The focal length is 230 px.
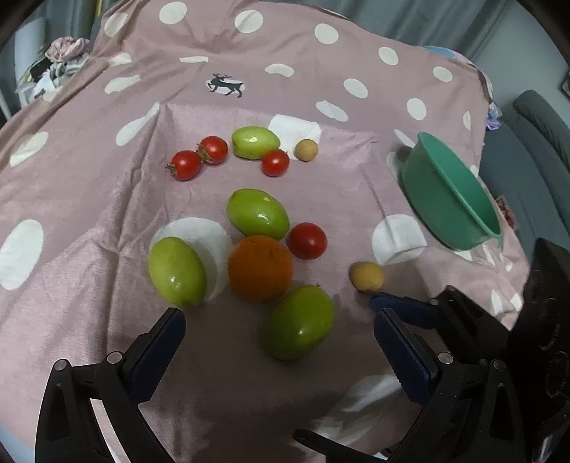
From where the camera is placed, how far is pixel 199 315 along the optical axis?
0.123 metres

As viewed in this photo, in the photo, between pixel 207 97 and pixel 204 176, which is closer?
pixel 204 176

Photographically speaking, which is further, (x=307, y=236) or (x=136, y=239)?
(x=307, y=236)

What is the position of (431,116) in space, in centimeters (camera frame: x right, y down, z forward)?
(43.1, -34.3, 50.0)

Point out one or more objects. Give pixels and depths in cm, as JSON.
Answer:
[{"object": "orange", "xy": [260, 267], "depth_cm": 13.0}]

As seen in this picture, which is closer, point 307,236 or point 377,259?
point 307,236

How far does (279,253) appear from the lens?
13.8cm

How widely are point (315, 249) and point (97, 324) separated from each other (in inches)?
6.18

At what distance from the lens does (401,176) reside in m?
0.289

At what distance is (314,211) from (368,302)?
0.300 ft

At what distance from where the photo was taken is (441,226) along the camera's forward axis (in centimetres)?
25.8

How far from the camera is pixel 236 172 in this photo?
194 mm

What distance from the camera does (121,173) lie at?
136 mm

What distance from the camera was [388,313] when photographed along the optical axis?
0.090 metres

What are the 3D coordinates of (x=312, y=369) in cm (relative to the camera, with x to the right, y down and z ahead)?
(1.8, 8.9, 12.6)

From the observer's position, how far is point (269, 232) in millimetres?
158

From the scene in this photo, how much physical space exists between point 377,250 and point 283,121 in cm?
18.2

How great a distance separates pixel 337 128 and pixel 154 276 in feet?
0.890
